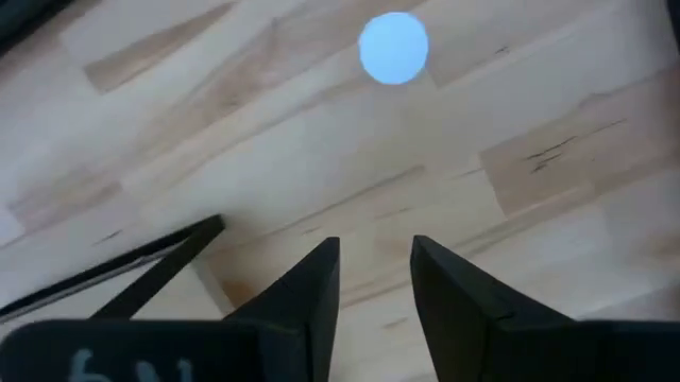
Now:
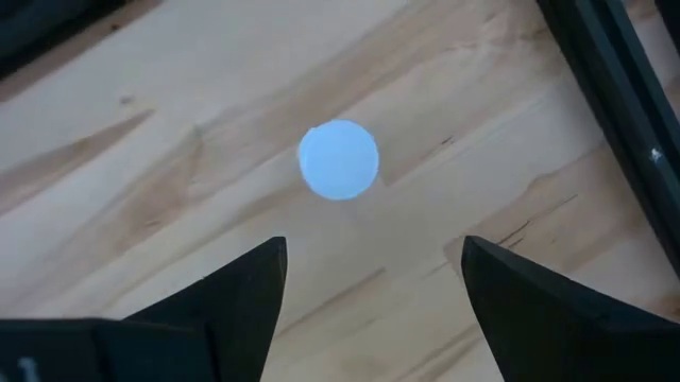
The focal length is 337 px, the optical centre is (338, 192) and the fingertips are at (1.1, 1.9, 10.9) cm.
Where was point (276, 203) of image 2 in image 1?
[337, 94]
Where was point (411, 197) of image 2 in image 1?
[459, 103]
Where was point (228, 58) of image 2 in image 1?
out of view
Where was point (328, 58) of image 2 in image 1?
out of view
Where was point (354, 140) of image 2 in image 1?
[407, 31]
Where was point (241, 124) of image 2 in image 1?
[314, 16]
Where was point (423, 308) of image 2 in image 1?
[454, 205]
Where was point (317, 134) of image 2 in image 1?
[377, 25]
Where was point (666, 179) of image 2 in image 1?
out of view
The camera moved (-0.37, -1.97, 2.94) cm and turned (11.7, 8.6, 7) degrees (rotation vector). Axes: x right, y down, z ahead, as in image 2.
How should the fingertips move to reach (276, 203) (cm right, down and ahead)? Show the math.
Match in image 1: (337, 94)
Lens distortion: small
Without the rotation = (337, 94) rotated by (-11.7, -8.6, -7) degrees = (279, 168)
Parallax in y = 168 - 203 = -35 px
Pixels from centre = 168 - 192 = -24 px
Depth = (focal length * move down - pixels from centre * move ahead) / parallax = (337 * (-1.97) - (-24) * 2.94) / (-35) = (-663.89 - (-70.56)) / (-35) = -593.33 / (-35) = 17.0 cm
Right of the camera = (x - centre x) * depth / focal length = (276 - 338) * 17.0 / 337 = -3.1 cm
Down from the camera = (y - centre y) * depth / focal length = (203 - 192) * 17.0 / 337 = 0.6 cm
From the fingertips = (right, down, depth) - fingertips = (-3.1, 0.6, 17.0) - (1.1, 1.9, 10.9) = (-4.2, -1.3, 6.1) cm
Would the fingertips close on that exact spot? no
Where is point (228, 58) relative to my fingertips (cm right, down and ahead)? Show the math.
Match in image 1: out of view, so can't triangulate
Depth ≈ 16.6 cm
Right of the camera = (x - centre x) * depth / focal length = (228 - 338) * 16.6 / 337 = -5.4 cm
Down from the camera = (y - centre y) * depth / focal length = (58 - 192) * 16.6 / 337 = -6.6 cm
From the fingertips = (right, down, depth) - fingertips = (-5.4, -6.6, 16.6) - (1.1, 1.9, 10.9) = (-6.5, -8.5, 5.7) cm
Would the fingertips close on that exact spot? no
